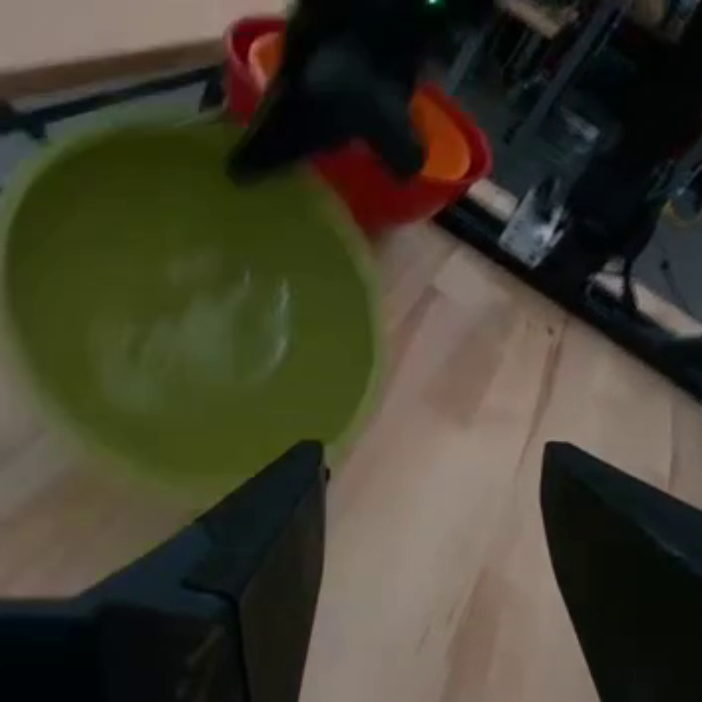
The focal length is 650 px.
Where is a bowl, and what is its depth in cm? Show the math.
Location: (185, 295)
Edges: (12, 363), (364, 241)
Size in pixels = sqrt((364 - 12)^2 + (363 - 241)^2) = 373 px
Actual size: about 18.1 cm
Depth = focal length * actual size / size in pixels = 650 * 18.1 / 373 = 31.5 cm
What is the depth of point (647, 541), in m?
0.07
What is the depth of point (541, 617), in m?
0.41
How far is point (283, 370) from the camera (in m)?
0.34
